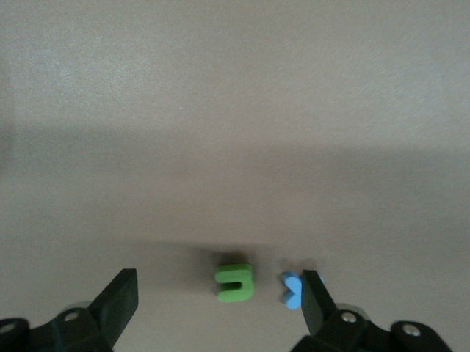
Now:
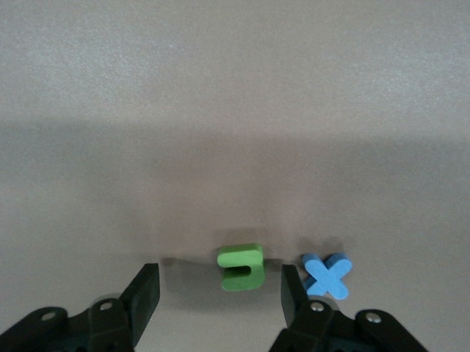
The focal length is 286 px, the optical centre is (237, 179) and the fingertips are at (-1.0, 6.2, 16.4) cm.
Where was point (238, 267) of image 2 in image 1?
[231, 283]
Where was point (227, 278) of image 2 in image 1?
[222, 291]
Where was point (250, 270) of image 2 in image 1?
[241, 285]
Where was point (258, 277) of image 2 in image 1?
[248, 291]
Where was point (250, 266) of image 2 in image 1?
[241, 282]
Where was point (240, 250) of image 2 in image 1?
[234, 269]
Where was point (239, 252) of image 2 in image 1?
[233, 271]
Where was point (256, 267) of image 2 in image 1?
[246, 282]
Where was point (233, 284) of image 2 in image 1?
[227, 296]
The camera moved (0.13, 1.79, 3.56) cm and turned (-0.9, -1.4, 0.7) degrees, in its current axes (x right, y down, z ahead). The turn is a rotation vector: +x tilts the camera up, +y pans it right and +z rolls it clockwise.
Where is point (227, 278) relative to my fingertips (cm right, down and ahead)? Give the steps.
Match in image 1: (222, 291)
Lens distortion: small
Without the rotation = (222, 291) rotated by (0.9, 1.4, -0.7) degrees = (230, 286)
Shift in y = 286 - 278 = 8 px, too small to triangulate
Estimated depth ≈ 15.0 cm
Right of the camera = (x - centre x) * depth / focal length = (227 - 237) * 15.0 / 286 = -0.5 cm
Down from the camera = (y - centre y) * depth / focal length = (278 - 179) * 15.0 / 286 = 5.2 cm
Offset = (right, down, depth) - fingertips = (-0.5, 5.2, 15.0) - (-1.0, 6.2, 16.4) = (0.5, -1.0, -1.4) cm
Would closing now pinch that exact spot? maybe
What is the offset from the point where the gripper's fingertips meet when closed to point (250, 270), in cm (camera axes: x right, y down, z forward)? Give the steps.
Match in image 1: (241, 285)
Lens distortion: small
Without the rotation = (241, 285) rotated by (0.9, 1.4, -0.7) degrees = (249, 280)
Shift in y = 280 - 270 = 10 px
Pixels from centre = 280 - 179 = 101 px
Depth = (focal length * move down - pixels from centre * move ahead) / shift = (286 * 1.79 - 101 * 3.56) / 10 = (511.94 - 359.56) / 10 = 152.38 / 10 = 15.2 cm
Right of the camera = (x - centre x) * depth / focal length = (250 - 237) * 15.2 / 286 = 0.7 cm
Down from the camera = (y - centre y) * depth / focal length = (270 - 179) * 15.2 / 286 = 4.8 cm
Offset = (right, down, depth) - fingertips = (0.7, 4.8, 15.2) - (-1.0, 6.2, 16.4) = (1.7, -1.4, -1.2) cm
Would closing now pinch that exact spot? maybe
